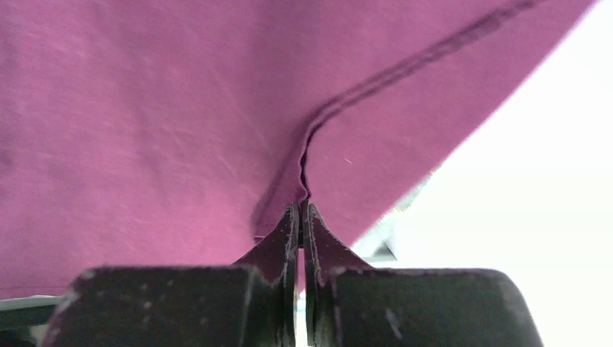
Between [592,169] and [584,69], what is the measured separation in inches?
2.57

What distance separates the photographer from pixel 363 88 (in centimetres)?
15.6

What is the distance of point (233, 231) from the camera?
180 millimetres

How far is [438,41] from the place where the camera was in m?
0.155

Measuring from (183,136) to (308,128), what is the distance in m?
0.059

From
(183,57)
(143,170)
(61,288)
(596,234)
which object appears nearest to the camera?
(183,57)

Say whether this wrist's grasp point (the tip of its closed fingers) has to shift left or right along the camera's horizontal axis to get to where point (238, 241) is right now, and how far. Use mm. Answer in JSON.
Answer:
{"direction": "left", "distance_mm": 38}

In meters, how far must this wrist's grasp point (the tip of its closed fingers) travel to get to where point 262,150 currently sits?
0.034

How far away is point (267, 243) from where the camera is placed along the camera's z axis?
95 mm

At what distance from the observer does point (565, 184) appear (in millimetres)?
210

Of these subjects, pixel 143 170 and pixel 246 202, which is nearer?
pixel 143 170

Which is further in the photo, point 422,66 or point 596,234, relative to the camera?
point 596,234

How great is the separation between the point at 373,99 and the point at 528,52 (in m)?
0.100

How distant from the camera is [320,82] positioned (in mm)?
142

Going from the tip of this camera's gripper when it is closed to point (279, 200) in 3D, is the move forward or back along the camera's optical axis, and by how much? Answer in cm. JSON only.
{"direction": "forward", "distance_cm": 2.6}

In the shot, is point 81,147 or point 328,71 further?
point 328,71

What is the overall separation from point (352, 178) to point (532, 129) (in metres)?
0.146

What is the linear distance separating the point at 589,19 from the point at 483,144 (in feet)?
0.318

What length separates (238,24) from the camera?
0.109m

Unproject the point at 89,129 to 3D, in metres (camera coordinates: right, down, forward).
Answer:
(-0.078, -0.016, 0.112)

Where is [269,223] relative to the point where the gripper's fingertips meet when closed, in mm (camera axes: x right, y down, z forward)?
(-19, 12, 33)

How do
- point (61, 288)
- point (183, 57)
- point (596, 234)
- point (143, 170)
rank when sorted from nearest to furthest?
point (183, 57) < point (143, 170) < point (61, 288) < point (596, 234)

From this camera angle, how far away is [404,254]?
0.314m

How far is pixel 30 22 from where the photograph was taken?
3.49 inches

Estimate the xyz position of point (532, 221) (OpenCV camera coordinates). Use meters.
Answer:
(0.165, 0.034, 0.225)

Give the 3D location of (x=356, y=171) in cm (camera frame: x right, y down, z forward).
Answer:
(3.0, -0.2, 18.6)

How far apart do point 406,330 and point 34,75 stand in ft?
0.405
